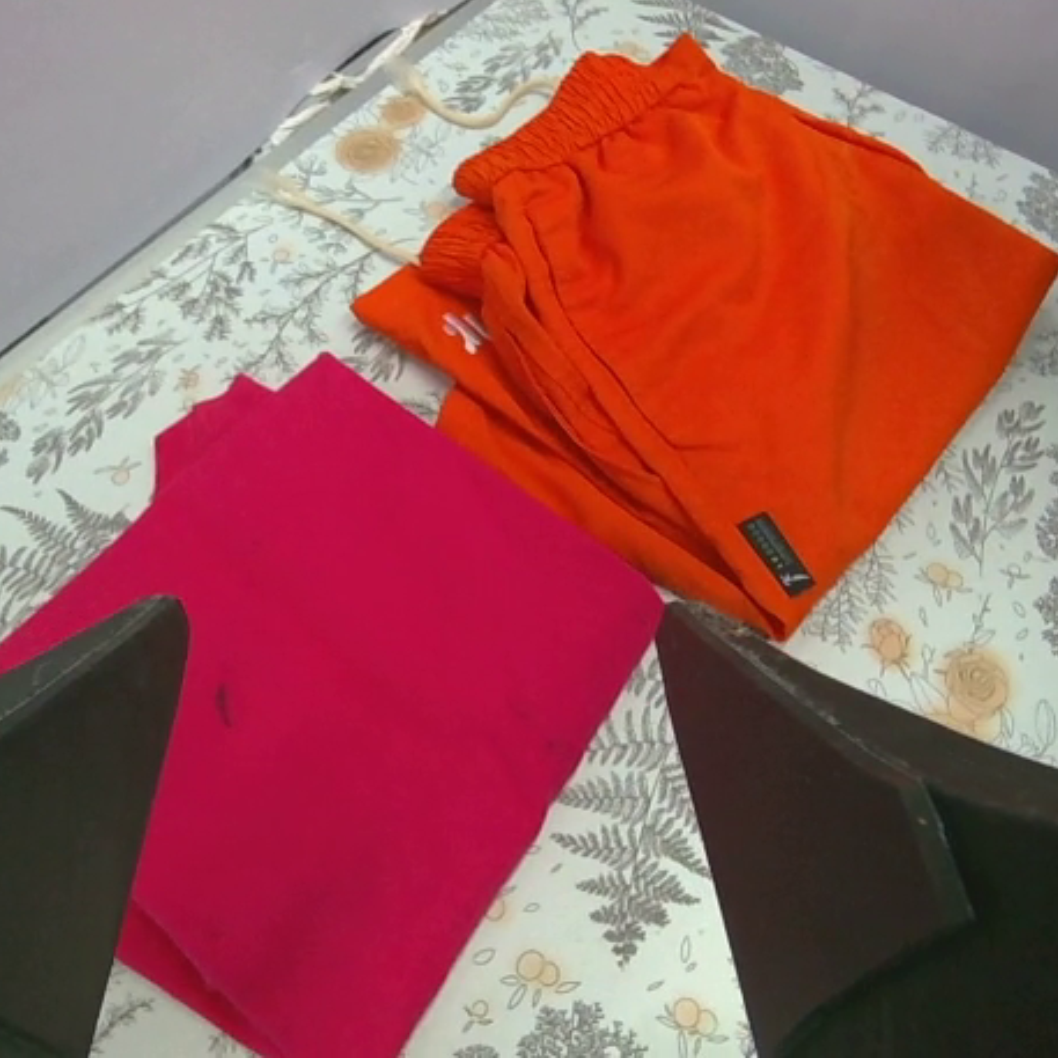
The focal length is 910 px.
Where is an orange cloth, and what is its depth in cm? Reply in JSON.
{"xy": [748, 295], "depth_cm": 44.5}
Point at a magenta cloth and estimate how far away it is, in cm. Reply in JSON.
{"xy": [355, 688], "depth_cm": 37.7}
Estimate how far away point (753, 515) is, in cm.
40.0
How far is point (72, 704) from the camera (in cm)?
10.4
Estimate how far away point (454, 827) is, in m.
0.351
